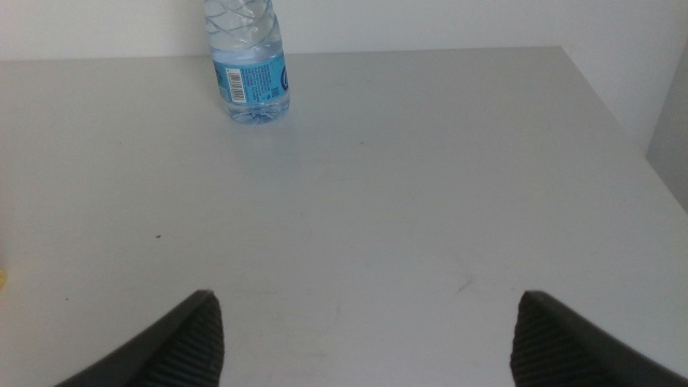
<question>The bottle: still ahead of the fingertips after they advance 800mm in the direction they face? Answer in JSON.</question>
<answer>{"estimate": false}</answer>
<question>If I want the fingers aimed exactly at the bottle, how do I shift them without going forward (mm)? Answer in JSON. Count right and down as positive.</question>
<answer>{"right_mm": -95, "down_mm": -60}</answer>
